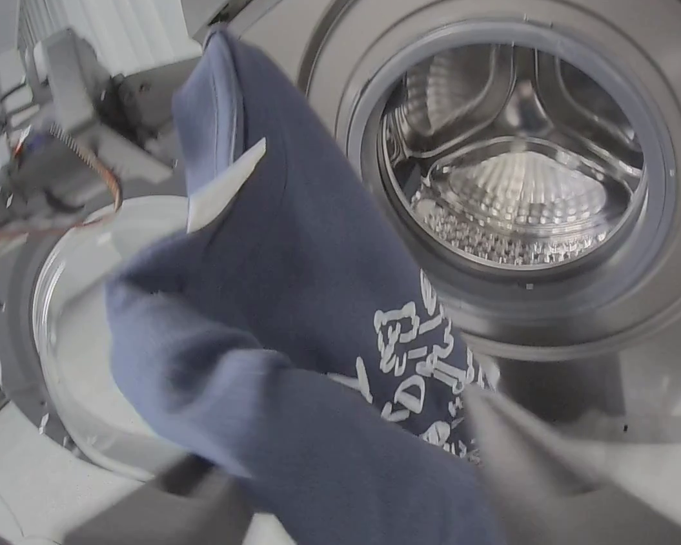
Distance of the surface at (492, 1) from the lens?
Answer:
around 17.9 centimeters
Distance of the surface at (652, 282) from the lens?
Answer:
around 23.9 centimeters
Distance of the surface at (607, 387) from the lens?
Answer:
around 34.5 centimeters
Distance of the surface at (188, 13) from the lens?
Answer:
around 32.9 centimeters
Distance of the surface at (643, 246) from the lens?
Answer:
around 22.4 centimeters
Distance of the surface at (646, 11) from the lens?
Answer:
around 12.1 centimeters
